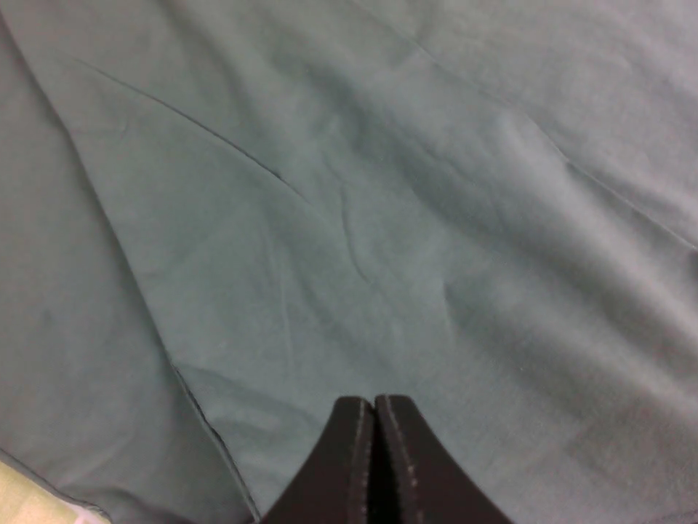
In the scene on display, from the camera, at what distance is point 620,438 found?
0.803 feet

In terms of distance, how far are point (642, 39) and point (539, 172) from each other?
91mm

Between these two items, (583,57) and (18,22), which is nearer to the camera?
(583,57)

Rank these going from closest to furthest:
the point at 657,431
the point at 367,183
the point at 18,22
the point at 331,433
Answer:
the point at 331,433 < the point at 657,431 < the point at 367,183 < the point at 18,22

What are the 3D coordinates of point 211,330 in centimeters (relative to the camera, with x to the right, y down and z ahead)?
(-5.8, 2.9, 27.5)

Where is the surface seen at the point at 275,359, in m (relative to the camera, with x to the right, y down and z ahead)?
(-0.030, 0.040, 0.268)

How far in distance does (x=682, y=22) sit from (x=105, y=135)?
28.8cm

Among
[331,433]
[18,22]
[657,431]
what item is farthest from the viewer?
[18,22]

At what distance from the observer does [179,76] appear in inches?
13.53

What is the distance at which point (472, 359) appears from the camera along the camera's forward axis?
0.858 feet

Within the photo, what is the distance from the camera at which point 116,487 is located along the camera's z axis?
0.253 m

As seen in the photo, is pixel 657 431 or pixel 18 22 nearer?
pixel 657 431

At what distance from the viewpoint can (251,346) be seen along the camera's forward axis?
0.889ft

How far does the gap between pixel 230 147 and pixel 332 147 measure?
0.165 feet

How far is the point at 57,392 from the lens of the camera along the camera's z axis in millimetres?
273

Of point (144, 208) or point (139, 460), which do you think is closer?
point (139, 460)

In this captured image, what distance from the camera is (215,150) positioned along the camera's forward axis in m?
0.320

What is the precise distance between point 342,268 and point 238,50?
135 millimetres

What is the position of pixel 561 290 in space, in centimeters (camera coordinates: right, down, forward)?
(8.7, 1.2, 27.0)

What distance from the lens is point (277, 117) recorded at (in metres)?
0.319

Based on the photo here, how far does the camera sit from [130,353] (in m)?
0.277

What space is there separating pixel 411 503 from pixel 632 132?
0.265 meters

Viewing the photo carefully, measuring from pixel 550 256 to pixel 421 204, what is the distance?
0.059 meters
